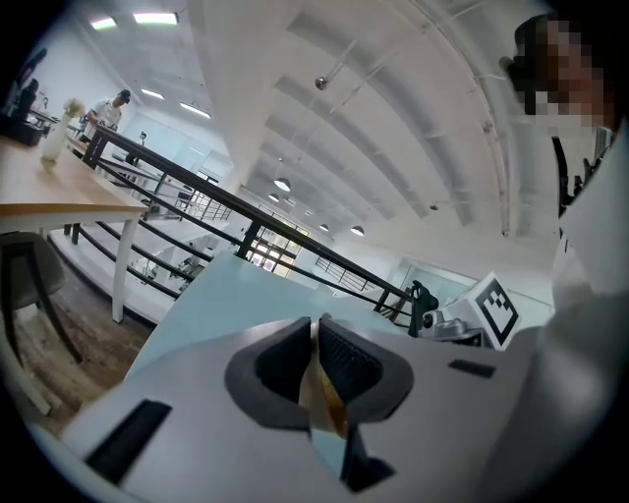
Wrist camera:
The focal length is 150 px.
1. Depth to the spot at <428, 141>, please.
approx. 215.3 cm
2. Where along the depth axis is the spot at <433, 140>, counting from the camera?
approx. 207.2 cm
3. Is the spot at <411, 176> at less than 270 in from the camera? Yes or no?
yes
